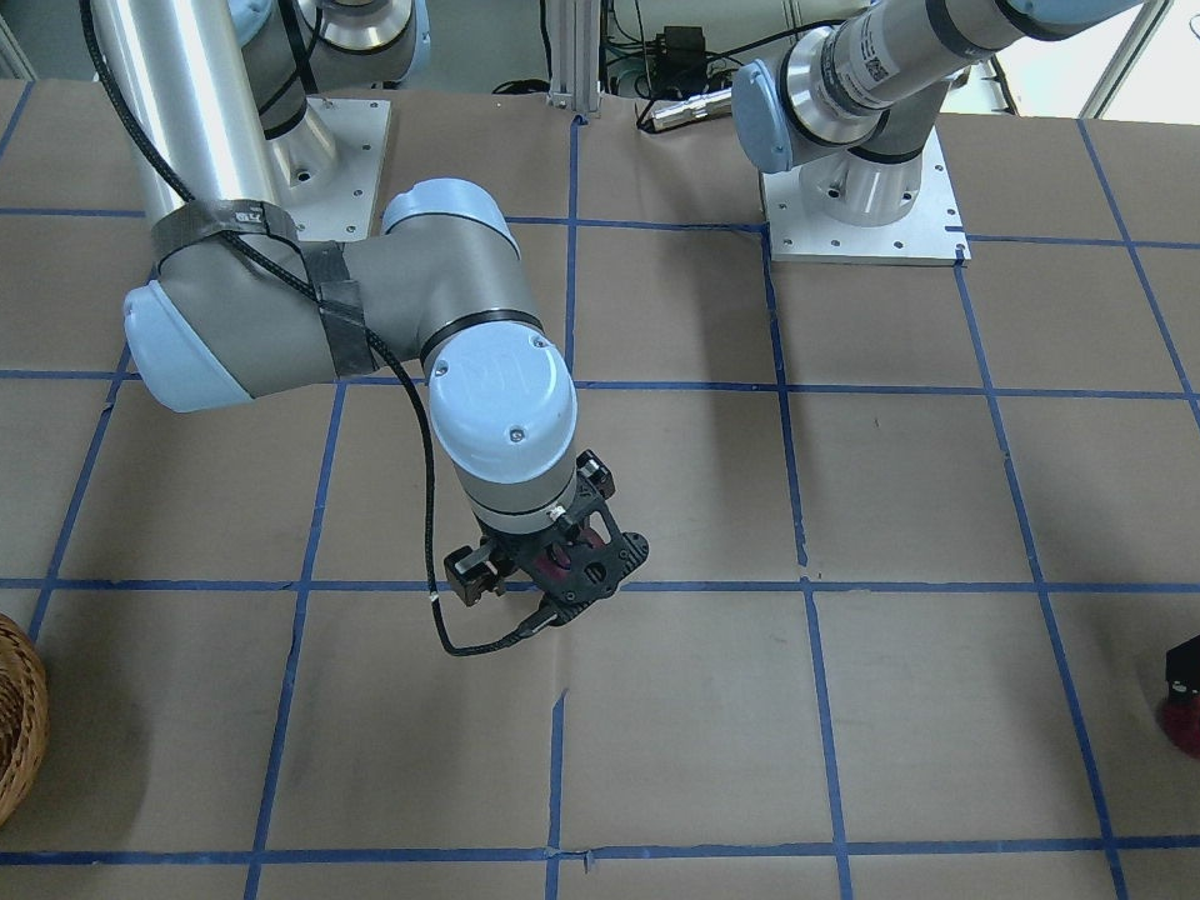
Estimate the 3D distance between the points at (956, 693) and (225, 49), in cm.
77.7
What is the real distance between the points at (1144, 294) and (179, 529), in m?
1.142
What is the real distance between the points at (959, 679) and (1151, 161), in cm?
83.5
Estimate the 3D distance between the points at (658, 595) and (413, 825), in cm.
29.9
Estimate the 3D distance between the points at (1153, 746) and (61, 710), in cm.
98.2
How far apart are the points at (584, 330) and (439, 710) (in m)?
0.450
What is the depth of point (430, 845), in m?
0.735
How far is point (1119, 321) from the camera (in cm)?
105.0
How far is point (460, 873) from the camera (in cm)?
72.1
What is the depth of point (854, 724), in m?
0.801
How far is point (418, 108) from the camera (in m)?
1.171
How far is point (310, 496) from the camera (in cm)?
89.2
